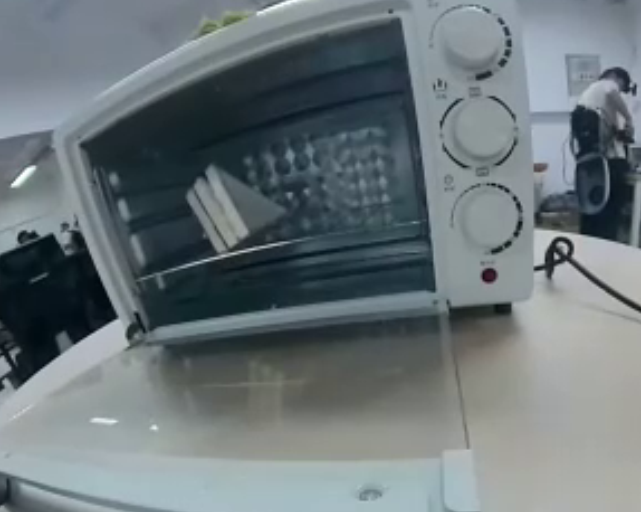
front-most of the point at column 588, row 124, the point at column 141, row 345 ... The point at column 141, row 345.
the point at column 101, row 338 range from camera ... 56.6 cm.
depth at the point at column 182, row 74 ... 27.7 cm.
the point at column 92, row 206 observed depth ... 34.1 cm.
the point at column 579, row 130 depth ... 223.5 cm.
